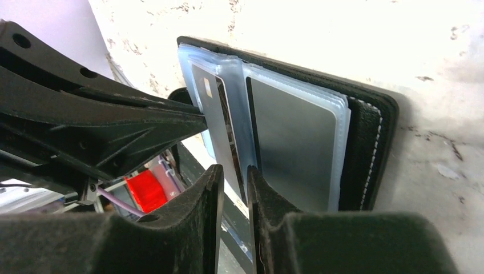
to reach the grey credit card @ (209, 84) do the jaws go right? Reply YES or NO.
NO

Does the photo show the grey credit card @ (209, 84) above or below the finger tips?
The grey credit card @ (209, 84) appears above the finger tips in the photo.

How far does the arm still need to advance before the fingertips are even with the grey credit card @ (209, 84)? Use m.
The axial distance from the jaws to the grey credit card @ (209, 84) is 0.033 metres.

